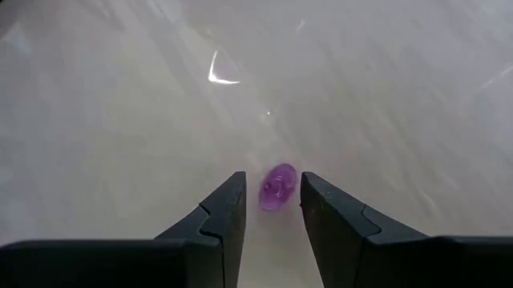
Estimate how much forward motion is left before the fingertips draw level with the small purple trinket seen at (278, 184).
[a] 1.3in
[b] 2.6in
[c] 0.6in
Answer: c
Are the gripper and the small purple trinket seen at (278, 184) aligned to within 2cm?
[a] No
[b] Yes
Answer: b
